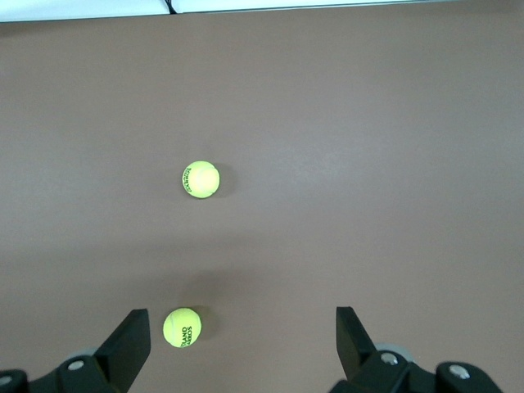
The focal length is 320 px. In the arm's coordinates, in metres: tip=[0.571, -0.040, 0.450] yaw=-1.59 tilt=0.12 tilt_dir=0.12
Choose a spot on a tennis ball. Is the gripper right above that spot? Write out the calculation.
Tennis ball: pixel (182, 325)
Spot straight below the gripper: (260, 229)
Error right in the image ≈ -0.139 m
Error up in the image ≈ -0.163 m
Image right, in the arm's axes = (cos(yaw), sin(yaw)) = (cos(-1.59), sin(-1.59)) = (-0.019, -1.000)
Image up, in the arm's axes = (-sin(yaw), cos(yaw)) = (1.000, -0.019)
Move = error right * image right + error up * image up = -0.139 * (-0.019, -1.000) + (-0.163) * (1.000, -0.019) = (-0.160, 0.142) m
Target = tip + move = (0.571, -0.040) + (-0.160, 0.142) = (0.411, 0.102) m
Length of the move = sqrt((-0.160)^2 + 0.142^2) = 0.214 m
Lined up (within 0.02 m)? 0.214 >= 0.02, so no
